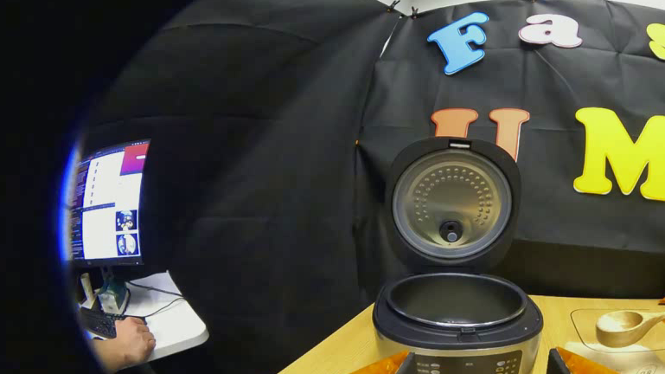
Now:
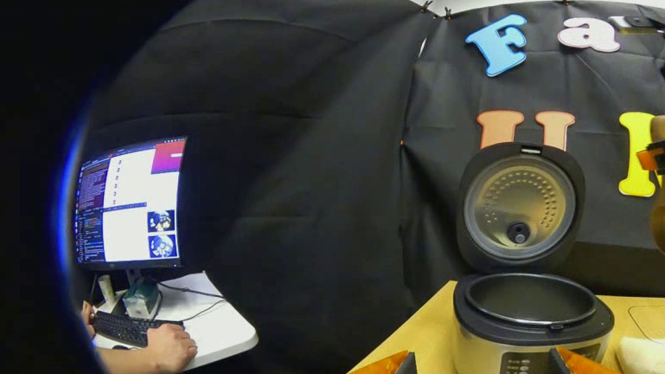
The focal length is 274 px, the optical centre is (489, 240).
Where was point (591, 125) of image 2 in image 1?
[546, 122]
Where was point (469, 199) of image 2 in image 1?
[398, 196]
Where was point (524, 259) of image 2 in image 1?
[458, 258]
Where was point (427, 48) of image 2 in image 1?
[389, 48]
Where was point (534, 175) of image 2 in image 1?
[466, 170]
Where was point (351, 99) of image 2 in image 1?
[309, 99]
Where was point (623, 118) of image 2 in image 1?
[580, 113]
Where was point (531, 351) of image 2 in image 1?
[448, 355]
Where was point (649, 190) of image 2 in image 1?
[606, 188]
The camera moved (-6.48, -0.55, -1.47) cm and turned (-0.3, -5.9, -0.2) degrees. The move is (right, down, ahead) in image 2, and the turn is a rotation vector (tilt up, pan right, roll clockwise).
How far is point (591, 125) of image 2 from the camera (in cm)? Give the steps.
In image 1: (546, 122)
Lens distortion: too large to triangulate
Depth ≈ 70.7 cm
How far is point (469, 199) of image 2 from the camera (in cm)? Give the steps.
In image 1: (398, 196)
Lens distortion: too large to triangulate
Depth ≈ 42.2 cm
